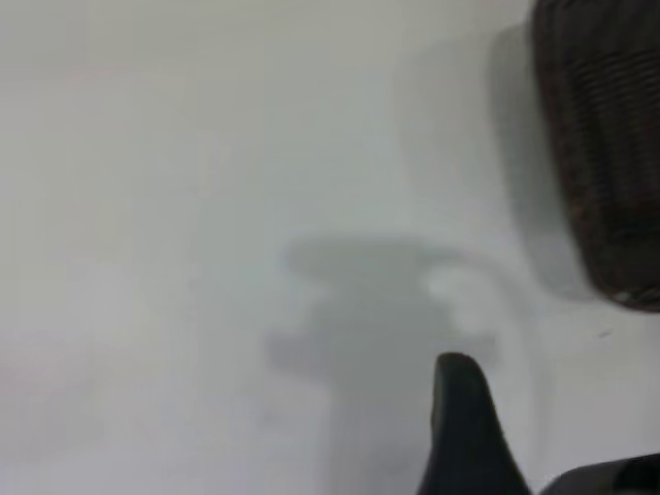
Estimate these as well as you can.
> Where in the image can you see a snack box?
I can't tell, because I don't see any snack box.
> Are the camera and the spot at pixel <618, 401> more than 0.2 m apart? (Y/N)
Y
> Point to the basket.
<607, 155>
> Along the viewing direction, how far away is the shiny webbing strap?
I don't see the shiny webbing strap anywhere in the frame.
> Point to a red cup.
I can't answer that: there isn't a red cup in the photo.
